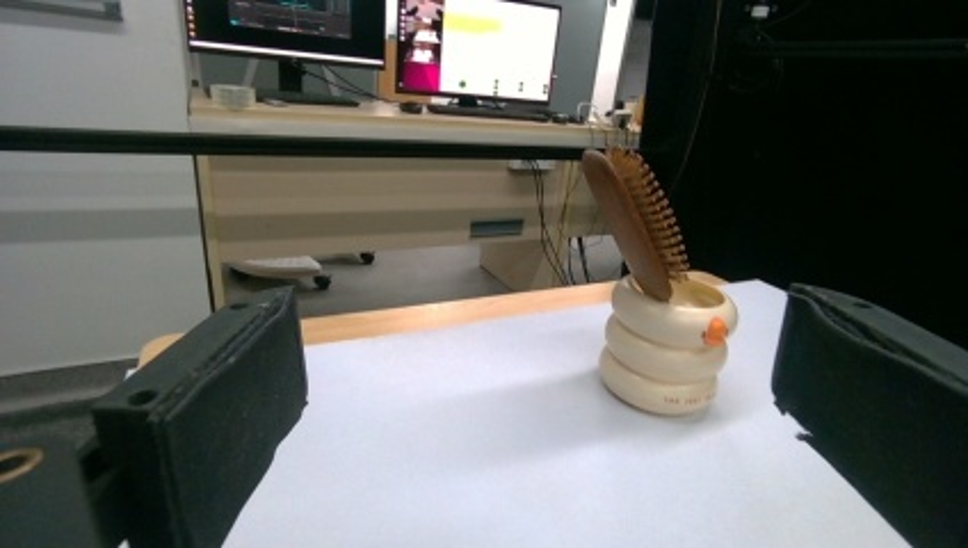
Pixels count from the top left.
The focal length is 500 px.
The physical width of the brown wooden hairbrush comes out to 4 centimeters.
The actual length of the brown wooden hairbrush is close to 11 centimeters.
